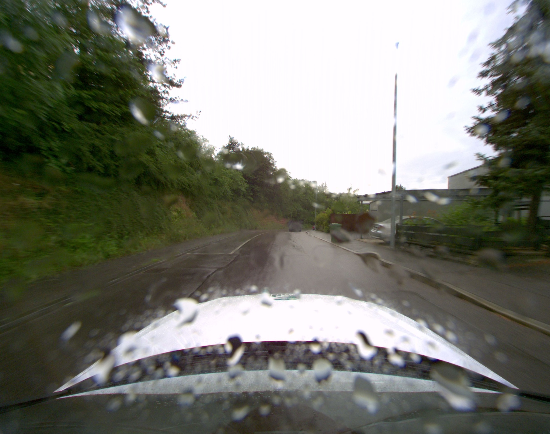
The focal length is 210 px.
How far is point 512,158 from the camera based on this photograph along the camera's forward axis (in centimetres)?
548

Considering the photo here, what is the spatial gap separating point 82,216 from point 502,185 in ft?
38.8

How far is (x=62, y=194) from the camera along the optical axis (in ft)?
20.9

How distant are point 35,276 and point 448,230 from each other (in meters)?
10.4

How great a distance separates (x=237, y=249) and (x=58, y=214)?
5884mm

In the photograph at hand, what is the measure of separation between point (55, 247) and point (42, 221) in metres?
0.77

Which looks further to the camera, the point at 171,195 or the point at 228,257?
the point at 171,195

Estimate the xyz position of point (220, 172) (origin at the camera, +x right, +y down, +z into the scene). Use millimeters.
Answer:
(-6483, -4722, 22717)

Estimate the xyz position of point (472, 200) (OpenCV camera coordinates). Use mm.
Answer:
(6152, -474, 6551)

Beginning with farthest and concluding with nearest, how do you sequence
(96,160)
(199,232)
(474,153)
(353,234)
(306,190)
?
(306,190) → (353,234) → (199,232) → (96,160) → (474,153)

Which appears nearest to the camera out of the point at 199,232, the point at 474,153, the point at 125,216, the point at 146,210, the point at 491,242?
the point at 491,242

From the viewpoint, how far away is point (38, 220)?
534cm

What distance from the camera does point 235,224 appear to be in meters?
26.3

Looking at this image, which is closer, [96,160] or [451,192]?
[96,160]

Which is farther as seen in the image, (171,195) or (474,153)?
(171,195)

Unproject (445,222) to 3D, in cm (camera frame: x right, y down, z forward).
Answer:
(538, 23, 663)

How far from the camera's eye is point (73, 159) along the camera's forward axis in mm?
6898

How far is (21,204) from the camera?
5120 mm

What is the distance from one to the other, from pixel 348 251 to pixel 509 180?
5.15 m

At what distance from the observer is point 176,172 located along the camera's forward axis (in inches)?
503

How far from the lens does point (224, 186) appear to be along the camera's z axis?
79.6ft

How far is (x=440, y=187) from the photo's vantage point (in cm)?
797

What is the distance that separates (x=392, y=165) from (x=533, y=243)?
4.49 m
